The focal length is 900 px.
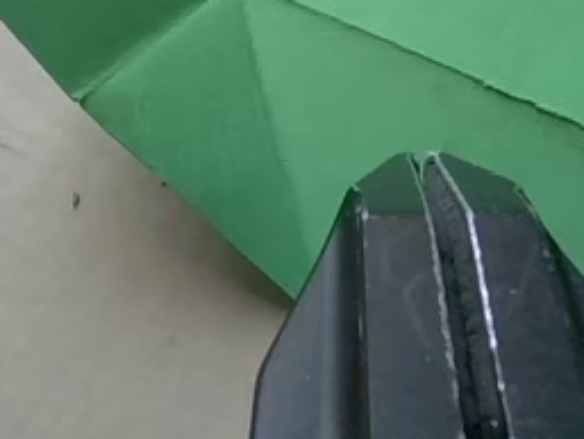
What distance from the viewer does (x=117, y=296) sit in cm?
11.0

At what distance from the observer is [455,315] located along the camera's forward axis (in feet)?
0.218

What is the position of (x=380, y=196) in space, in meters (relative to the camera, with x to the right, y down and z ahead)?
(0.008, -0.002, 0.078)

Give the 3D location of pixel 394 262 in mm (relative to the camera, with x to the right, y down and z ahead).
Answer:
(8, 3, 70)

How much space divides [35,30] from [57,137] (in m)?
0.015

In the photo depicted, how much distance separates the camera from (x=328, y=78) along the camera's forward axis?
11.4cm

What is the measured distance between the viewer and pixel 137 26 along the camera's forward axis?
0.115 meters

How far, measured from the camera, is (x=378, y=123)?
0.111m

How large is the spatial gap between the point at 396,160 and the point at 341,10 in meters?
0.036

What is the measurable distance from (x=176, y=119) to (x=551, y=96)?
48mm

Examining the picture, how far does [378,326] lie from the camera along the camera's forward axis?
6.5 cm

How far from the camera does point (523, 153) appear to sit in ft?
0.361

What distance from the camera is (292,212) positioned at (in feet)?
0.346

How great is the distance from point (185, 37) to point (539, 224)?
0.061 metres

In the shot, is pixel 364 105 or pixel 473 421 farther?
pixel 364 105

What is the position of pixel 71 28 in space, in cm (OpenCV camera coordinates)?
(-2.7, -2.4, 11.2)

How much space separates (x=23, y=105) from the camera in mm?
123

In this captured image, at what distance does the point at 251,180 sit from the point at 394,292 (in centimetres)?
4.2

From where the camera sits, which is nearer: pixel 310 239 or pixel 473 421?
pixel 473 421
